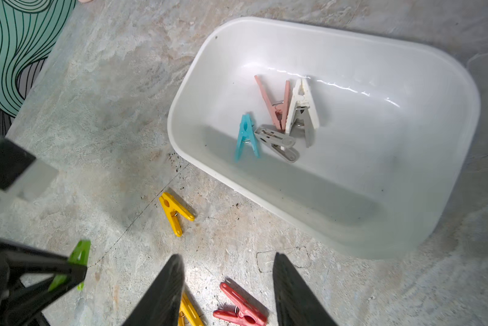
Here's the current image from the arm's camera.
Q1. Say whether the red clothespin located at (242, 311) is left of the gripper.
1. No
2. Yes
A1. 1

Q2. The red clothespin located at (242, 311): does the gripper go up or down in its camera picture to point straight at it?
1. up
2. down
A2. 2

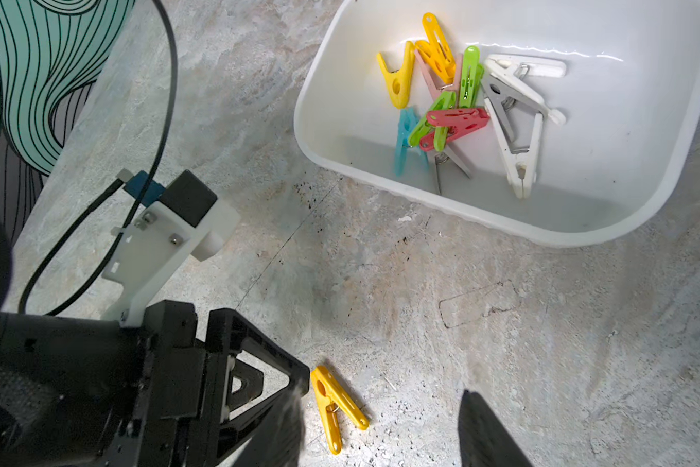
Q3. Say whether the pin located at (336, 401) is left of the gripper.
1. Yes
2. No
A3. 1

